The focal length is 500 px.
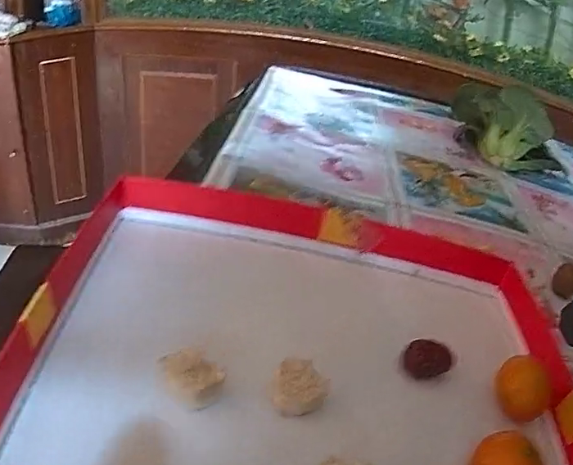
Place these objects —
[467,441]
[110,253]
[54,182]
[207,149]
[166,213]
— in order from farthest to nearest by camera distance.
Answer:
[54,182] → [207,149] → [166,213] → [110,253] → [467,441]

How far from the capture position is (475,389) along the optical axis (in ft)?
0.770

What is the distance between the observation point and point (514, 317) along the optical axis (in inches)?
11.46

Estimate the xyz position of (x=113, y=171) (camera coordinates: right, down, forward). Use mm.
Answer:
(-540, -208, 1542)

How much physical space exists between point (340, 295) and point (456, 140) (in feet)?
1.360

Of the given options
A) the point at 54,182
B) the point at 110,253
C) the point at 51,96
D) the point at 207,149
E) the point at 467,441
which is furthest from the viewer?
the point at 54,182

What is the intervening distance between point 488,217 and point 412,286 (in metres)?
0.175

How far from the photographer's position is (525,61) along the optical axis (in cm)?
135.3

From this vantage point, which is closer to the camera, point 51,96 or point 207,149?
point 207,149

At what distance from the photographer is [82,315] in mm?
219

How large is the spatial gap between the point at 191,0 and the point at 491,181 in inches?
43.26

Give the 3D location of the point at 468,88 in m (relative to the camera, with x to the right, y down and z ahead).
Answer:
(0.215, -0.173, 0.545)

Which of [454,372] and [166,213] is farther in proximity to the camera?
[166,213]

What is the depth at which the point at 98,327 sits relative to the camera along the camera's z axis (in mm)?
216

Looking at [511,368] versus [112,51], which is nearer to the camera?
[511,368]

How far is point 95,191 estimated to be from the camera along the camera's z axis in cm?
155.5

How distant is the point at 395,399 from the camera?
0.216 metres

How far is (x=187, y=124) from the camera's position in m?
1.454

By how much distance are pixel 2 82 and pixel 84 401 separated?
4.405 feet

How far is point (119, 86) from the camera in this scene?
1397 millimetres

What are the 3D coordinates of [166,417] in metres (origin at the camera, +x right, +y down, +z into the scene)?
(-0.046, 0.071, 0.181)

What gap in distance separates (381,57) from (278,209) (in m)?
1.142

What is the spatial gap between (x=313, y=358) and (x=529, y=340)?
0.460ft
